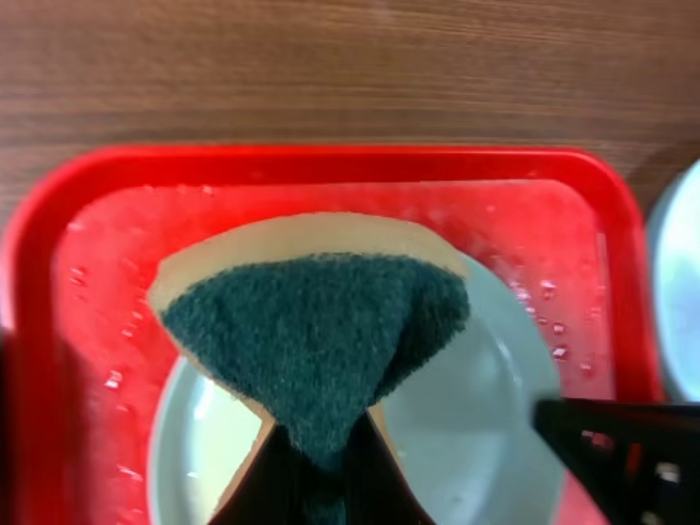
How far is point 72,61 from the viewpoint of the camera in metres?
0.192

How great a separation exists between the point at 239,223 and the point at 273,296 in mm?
147

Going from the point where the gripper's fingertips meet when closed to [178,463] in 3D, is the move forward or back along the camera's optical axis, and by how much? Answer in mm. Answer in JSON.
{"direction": "forward", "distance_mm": 95}

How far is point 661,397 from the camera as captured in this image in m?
0.256

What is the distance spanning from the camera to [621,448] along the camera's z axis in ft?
0.663

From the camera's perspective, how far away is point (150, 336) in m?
0.191

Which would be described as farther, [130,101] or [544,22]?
[544,22]

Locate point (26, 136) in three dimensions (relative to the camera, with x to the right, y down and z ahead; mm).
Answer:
(-131, -51, 184)

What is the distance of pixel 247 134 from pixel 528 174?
0.475 feet

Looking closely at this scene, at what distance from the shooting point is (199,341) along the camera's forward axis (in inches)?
2.55

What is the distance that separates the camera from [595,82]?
277 millimetres

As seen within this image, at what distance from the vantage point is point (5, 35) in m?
0.184

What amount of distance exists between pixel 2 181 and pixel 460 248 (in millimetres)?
203

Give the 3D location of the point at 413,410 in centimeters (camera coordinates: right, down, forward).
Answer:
(3.0, 7.0, 22.4)

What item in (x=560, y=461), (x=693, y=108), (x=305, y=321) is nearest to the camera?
(x=305, y=321)

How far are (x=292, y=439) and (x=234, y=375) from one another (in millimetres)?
17

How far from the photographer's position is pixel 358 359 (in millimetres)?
72

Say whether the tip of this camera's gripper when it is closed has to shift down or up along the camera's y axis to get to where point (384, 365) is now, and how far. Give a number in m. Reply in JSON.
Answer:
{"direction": "up", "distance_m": 0.018}

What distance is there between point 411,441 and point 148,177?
0.547ft

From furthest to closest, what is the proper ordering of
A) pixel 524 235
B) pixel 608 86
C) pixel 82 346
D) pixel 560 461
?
pixel 608 86 → pixel 524 235 → pixel 560 461 → pixel 82 346

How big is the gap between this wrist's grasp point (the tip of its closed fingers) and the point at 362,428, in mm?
17

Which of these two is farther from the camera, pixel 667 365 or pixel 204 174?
pixel 667 365

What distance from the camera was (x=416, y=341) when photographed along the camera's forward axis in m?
0.077

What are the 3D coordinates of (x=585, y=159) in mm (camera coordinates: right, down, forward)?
(121, -53, 249)

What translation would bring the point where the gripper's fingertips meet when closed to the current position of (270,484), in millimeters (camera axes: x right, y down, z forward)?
(-5, -3, -31)

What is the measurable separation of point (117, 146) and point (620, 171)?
0.873ft

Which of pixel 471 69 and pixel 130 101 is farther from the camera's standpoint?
pixel 471 69
